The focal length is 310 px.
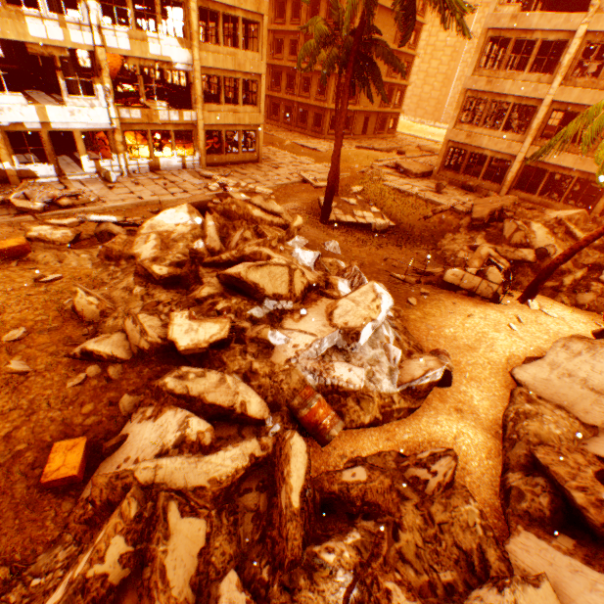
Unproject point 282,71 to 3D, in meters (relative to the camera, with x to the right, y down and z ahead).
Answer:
(-2.28, -26.99, 36.74)

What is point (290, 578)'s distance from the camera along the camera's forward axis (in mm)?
3434

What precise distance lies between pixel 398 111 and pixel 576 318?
40979 millimetres

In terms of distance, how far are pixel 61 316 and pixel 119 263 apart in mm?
2591

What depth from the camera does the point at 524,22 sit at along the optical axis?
17.3 metres

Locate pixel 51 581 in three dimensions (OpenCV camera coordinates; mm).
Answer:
(-2539, 2838, 3209)

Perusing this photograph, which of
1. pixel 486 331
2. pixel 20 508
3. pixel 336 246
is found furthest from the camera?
pixel 336 246

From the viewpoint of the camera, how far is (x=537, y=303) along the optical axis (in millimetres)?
11262

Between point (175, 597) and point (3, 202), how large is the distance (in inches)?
656

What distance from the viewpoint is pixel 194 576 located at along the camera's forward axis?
323 cm

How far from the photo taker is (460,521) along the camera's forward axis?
4662 millimetres

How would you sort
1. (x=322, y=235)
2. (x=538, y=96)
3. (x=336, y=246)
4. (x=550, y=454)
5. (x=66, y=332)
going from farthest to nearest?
(x=538, y=96) → (x=322, y=235) → (x=336, y=246) → (x=66, y=332) → (x=550, y=454)

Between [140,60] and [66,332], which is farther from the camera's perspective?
[140,60]

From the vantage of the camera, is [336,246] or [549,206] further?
[549,206]

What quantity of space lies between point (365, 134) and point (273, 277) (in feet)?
133

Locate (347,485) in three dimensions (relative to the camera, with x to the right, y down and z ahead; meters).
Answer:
(0.62, 2.52, 4.31)

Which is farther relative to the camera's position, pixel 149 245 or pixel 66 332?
pixel 149 245

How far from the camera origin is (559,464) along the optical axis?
15.9ft

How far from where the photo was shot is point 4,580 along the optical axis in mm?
3248

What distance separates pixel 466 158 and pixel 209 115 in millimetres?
17502

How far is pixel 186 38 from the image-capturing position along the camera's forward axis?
17412 millimetres

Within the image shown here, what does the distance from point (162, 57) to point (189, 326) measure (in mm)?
18230

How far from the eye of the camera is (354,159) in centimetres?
2730
